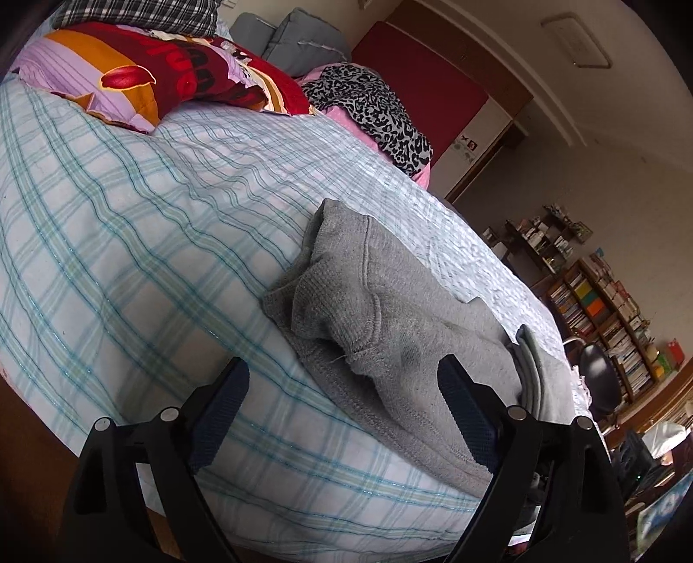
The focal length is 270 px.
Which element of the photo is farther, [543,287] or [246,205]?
[543,287]

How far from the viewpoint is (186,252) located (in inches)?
4.81

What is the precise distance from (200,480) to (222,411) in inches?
1.76

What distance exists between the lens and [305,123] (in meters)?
0.56

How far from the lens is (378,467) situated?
0.13m

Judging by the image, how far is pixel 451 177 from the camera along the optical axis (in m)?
3.62

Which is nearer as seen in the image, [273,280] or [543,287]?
[273,280]

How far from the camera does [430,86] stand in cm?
263.0

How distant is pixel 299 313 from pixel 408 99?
370.4cm

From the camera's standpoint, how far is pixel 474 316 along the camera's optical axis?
32.1cm

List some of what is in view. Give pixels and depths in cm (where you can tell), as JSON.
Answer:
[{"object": "pants", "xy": [390, 328], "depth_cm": 12.1}, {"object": "black chair", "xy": [599, 381]}]

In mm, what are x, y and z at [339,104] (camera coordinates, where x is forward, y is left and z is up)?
(919, 14, 746)

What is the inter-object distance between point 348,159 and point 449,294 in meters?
0.43

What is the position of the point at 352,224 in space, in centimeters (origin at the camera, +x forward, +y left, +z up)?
(21.8, -0.8, 5.1)

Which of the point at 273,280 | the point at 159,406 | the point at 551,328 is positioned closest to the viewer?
the point at 159,406

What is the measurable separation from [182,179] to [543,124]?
18.092 feet

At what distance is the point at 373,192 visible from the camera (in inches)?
19.90

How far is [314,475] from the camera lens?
4.37 inches
